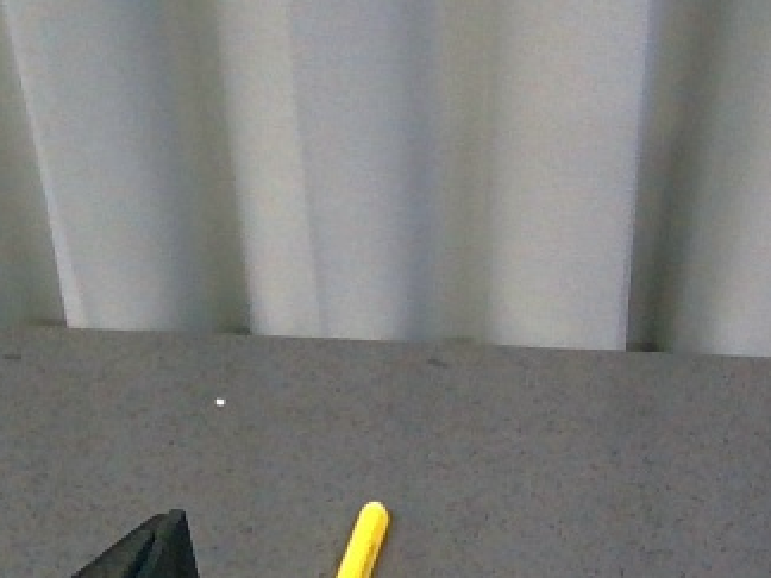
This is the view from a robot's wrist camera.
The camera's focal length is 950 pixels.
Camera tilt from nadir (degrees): 64
